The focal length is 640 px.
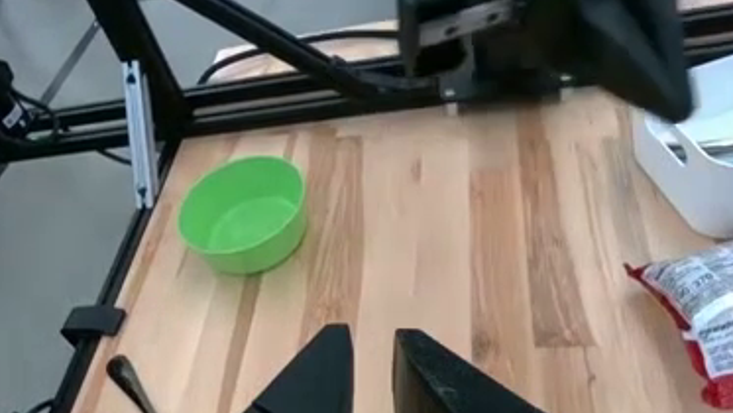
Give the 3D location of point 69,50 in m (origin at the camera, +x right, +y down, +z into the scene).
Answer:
(-1.406, -0.739, 2.946)

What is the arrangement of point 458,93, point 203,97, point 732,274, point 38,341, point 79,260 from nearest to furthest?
1. point 732,274
2. point 458,93
3. point 203,97
4. point 38,341
5. point 79,260

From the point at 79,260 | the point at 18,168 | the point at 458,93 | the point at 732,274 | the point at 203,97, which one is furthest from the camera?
the point at 18,168

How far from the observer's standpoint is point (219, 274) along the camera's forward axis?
1.857 ft

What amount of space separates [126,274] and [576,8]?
0.468 meters

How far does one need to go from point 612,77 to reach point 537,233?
0.249 metres

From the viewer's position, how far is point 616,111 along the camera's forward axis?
0.605 meters

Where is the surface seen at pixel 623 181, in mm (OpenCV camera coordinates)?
(211, -19, 544)

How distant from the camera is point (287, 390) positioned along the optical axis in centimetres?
7.6

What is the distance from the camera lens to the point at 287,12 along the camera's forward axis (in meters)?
2.663

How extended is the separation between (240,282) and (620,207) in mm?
321

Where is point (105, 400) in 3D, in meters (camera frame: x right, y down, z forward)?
(-0.213, 0.158, 0.493)

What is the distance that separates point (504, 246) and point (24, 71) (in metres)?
3.006

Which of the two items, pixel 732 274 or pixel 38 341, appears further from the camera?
pixel 38 341

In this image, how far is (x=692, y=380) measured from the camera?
414mm

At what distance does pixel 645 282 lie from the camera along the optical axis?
0.450 m

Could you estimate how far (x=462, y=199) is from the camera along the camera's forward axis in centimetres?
56.9

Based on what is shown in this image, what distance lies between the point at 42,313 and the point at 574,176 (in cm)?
168.3

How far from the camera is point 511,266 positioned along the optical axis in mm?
506

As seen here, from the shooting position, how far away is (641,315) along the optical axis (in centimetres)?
45.3

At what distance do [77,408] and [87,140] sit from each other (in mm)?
372

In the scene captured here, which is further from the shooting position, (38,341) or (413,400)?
(38,341)

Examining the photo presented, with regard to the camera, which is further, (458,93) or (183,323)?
(458,93)
